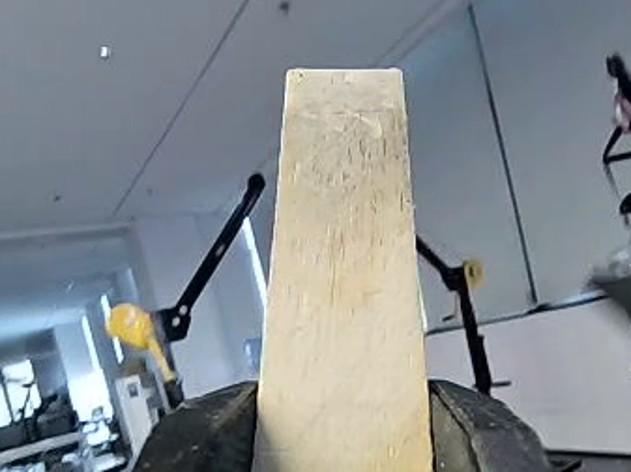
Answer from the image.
> distance from point column 439, row 435 to point column 356, row 295? [m] Roughly is fine. Digits only.
0.03
> Please give distance of point column 337, row 343 from point column 242, row 401. [m] Roughly is fine. Digits only.
0.02
> Range to point column 337, row 343? [m] Roughly is fine. Digits only.
0.09
